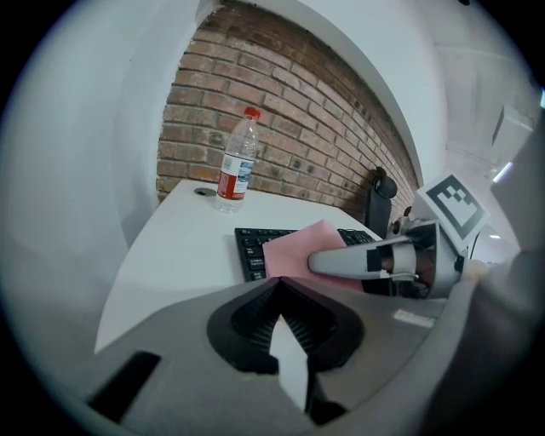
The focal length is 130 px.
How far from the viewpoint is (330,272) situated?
0.385 feet

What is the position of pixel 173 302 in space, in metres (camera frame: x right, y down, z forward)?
(-0.105, 0.088, 0.096)

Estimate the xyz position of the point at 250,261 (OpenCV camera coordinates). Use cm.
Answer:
(-3.1, 5.5, 15.4)

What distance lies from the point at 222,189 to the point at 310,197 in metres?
0.47

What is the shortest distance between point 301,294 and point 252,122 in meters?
0.29

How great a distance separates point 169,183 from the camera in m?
0.37

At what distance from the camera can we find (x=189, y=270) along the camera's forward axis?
137 millimetres

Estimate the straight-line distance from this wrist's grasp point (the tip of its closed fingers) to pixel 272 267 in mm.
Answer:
47

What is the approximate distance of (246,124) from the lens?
21.7cm

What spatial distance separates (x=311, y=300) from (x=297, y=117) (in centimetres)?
55.6

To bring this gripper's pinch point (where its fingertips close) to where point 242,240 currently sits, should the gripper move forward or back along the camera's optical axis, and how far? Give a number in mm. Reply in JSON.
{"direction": "forward", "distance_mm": 72}

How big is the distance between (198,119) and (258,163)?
0.825 feet

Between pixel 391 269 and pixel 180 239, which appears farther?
pixel 180 239

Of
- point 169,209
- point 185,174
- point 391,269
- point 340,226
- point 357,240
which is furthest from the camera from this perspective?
point 340,226

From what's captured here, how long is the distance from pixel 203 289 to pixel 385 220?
1.09 meters

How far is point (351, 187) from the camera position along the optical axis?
2.355ft

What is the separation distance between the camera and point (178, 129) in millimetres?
298

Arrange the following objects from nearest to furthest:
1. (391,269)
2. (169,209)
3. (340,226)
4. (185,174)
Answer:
(391,269) → (169,209) → (185,174) → (340,226)

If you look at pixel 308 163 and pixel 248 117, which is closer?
pixel 248 117

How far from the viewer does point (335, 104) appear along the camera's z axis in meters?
0.43

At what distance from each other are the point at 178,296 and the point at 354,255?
0.598 ft

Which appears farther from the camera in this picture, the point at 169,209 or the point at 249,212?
the point at 249,212

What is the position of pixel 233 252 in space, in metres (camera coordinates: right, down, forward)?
(-0.065, 0.056, 0.191)

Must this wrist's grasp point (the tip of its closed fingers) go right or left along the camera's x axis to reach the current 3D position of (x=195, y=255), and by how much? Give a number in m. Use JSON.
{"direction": "left", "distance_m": 0.121}

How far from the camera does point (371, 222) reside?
634 millimetres

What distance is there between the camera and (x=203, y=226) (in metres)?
0.22

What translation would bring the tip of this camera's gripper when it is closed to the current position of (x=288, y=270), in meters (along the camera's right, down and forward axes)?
(0.007, 0.012, 0.039)
